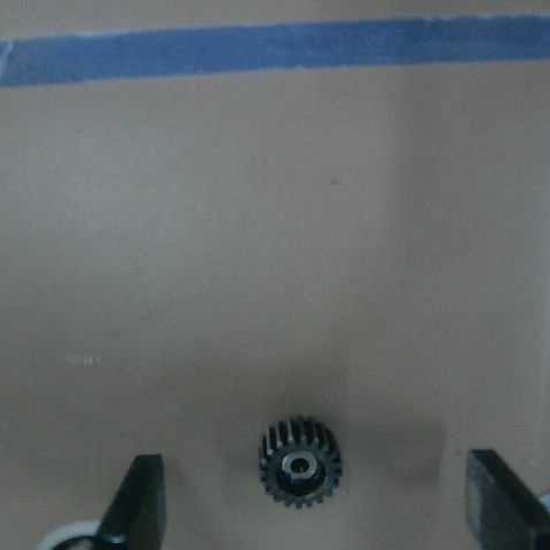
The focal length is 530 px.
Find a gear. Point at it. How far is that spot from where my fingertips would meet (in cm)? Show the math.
Where the fingertips would meet: pixel (311, 467), depth ≈ 16.0 cm
Gear: pixel (301, 470), depth ≈ 14.5 cm
Forward = object depth − fingertip depth = 14.5 − 16.0 = -1.5 cm
Right of the fingertips ≈ -0.4 cm
Down from the fingertips ≈ -0.5 cm
Straight-line distance = √(forward² + right² + down²) = √((-1.5)² + (-0.4)² + (-0.5)²) = 1.6 cm
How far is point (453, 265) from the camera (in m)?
0.137
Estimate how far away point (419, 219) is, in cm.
13.4
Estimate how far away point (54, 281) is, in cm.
13.4
